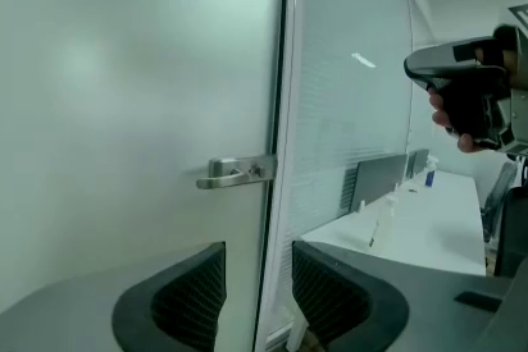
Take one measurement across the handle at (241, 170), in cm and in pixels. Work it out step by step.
Actual size ~ 18.3 cm
Opposite edges: (205, 175), (274, 166)
Apparent size = sqrt((274 - 205)**2 + (175 - 166)**2) = 70 px
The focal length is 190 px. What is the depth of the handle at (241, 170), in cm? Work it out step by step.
Distance from the camera = focal length * actual size / apparent size = 190 * 18.3 / 70 = 49.7 cm
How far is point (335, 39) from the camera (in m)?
0.592
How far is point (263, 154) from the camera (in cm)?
52.2
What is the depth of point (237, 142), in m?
0.470
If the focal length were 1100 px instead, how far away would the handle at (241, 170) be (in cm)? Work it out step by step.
Distance from the camera = focal length * actual size / apparent size = 1100 * 18.3 / 70 = 287.6 cm
